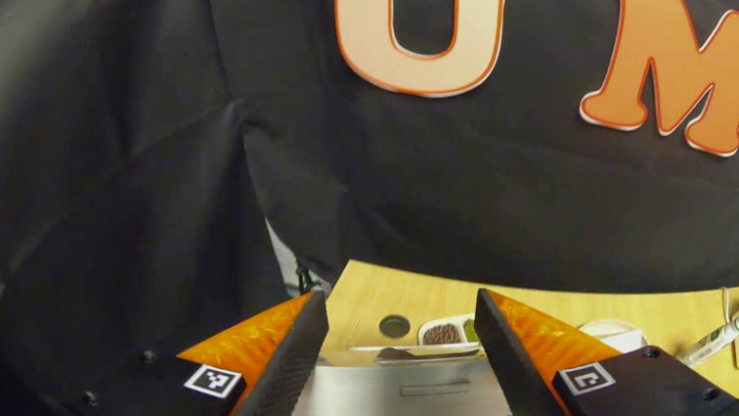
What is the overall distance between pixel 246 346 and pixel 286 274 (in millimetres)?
1149

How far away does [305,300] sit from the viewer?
0.149 m

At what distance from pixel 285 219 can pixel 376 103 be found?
53.2 centimetres

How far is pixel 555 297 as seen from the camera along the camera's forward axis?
1.815ft

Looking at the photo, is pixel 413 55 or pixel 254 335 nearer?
pixel 254 335

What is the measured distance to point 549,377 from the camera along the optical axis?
7.3 cm

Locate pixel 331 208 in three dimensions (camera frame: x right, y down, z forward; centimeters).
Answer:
(-10.0, 0.4, 82.2)

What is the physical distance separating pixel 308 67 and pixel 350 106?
12.7 cm

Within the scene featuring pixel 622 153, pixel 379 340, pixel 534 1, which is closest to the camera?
pixel 534 1

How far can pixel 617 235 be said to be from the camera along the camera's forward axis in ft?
1.570

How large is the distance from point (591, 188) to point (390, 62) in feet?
1.404

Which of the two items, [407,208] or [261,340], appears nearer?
[261,340]

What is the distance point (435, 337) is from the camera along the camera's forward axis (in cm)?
50.0

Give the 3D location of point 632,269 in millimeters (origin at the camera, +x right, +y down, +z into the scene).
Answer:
(587, 184, 514)

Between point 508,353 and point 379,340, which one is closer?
point 508,353

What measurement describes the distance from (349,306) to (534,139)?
1.573 feet

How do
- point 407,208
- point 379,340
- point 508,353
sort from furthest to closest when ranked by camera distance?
point 407,208 → point 379,340 → point 508,353

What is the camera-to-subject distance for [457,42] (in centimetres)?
38.8

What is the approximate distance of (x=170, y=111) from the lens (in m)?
0.503

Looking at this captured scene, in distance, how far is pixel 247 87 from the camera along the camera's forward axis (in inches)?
24.73

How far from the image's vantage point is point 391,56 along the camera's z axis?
45.3 cm

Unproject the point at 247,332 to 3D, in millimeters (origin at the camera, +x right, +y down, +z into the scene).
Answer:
(-51, 59, 114)

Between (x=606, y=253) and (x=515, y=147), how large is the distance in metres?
0.349
